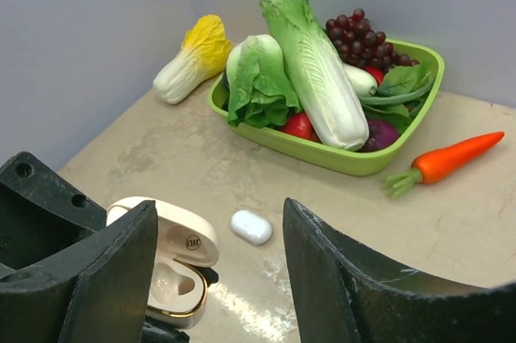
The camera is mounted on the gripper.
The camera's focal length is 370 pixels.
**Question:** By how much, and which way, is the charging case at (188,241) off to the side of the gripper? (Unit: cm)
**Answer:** left by 1.3 centimeters

